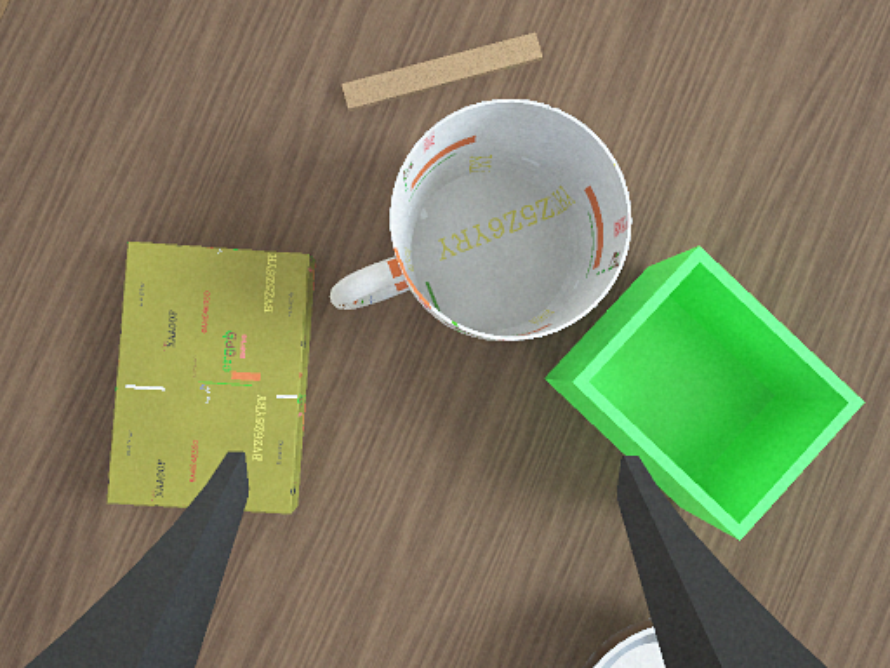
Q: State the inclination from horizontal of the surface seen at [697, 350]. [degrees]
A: 0
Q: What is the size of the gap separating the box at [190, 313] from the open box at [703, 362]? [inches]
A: 4.4
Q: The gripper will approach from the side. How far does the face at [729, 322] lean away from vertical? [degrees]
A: 0
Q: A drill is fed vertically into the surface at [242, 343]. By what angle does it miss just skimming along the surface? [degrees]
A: 90
